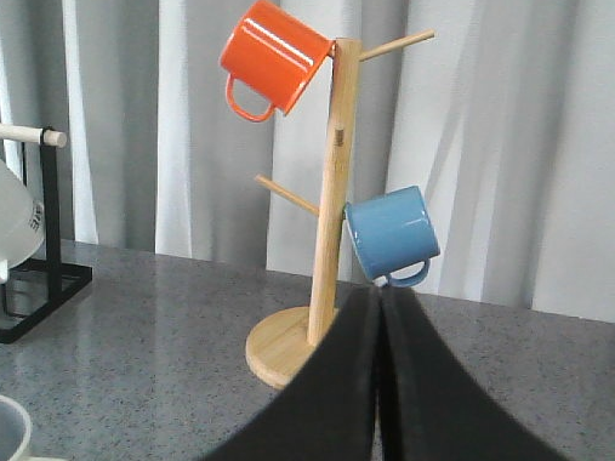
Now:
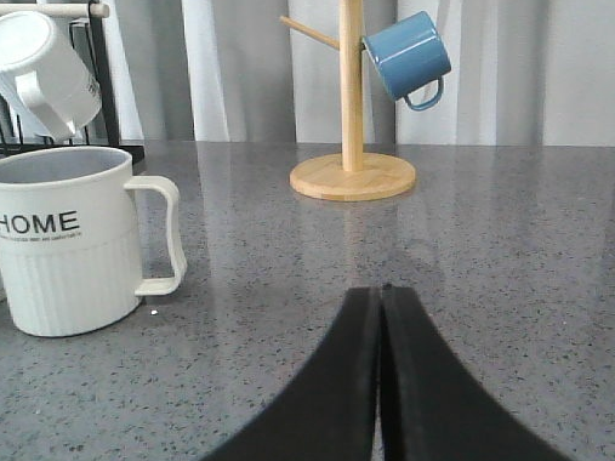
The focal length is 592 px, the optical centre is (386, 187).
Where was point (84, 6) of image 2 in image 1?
[37, 132]
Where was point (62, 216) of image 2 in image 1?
out of view
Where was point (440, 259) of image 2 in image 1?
out of view
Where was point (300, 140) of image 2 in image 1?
[269, 267]
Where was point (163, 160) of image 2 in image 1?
[111, 288]
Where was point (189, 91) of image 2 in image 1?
[155, 199]
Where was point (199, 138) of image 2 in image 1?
[159, 252]
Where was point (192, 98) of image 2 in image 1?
[156, 210]
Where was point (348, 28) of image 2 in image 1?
[330, 198]
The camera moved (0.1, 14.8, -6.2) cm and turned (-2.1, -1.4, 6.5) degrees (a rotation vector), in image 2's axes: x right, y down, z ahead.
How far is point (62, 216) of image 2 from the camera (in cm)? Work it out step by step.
Match in image 1: out of view, so can't triangulate
Estimated depth ~ 32.9 cm
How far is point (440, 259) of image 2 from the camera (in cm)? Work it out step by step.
Match in image 1: out of view, so can't triangulate
Estimated depth ~ 45.0 cm
